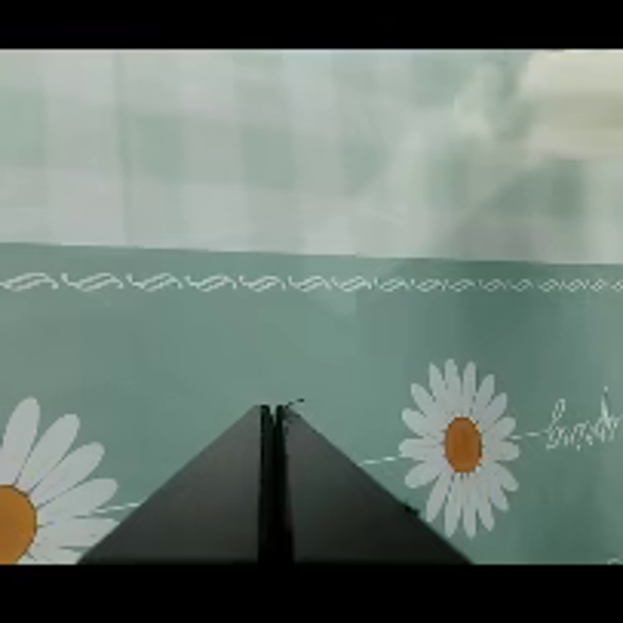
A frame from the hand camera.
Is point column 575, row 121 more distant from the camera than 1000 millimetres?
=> No
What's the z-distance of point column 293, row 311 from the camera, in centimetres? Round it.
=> 44
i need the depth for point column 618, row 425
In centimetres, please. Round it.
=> 63
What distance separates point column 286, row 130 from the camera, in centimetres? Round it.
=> 46
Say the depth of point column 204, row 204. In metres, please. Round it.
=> 0.42
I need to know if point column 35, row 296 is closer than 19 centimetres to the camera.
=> No
